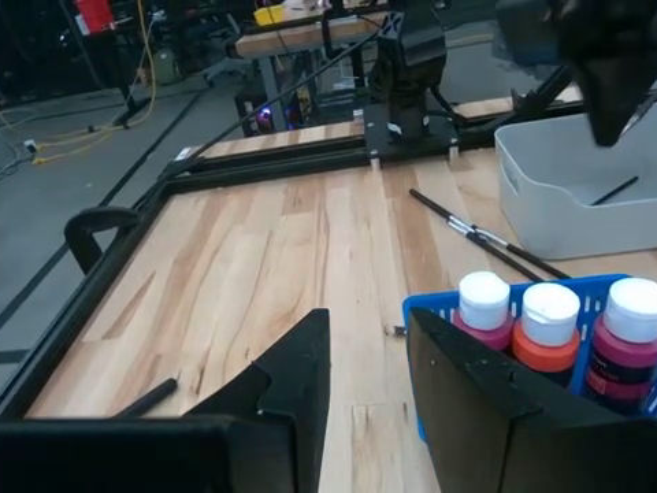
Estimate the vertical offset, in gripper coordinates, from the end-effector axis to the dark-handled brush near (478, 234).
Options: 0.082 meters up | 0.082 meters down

0.082 meters down

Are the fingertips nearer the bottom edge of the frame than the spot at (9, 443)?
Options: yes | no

no

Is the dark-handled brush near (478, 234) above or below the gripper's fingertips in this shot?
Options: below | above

above

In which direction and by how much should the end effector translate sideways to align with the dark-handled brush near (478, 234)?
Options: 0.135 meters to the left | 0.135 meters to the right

0.135 meters to the right

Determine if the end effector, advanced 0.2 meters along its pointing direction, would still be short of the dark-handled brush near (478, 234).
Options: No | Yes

Yes

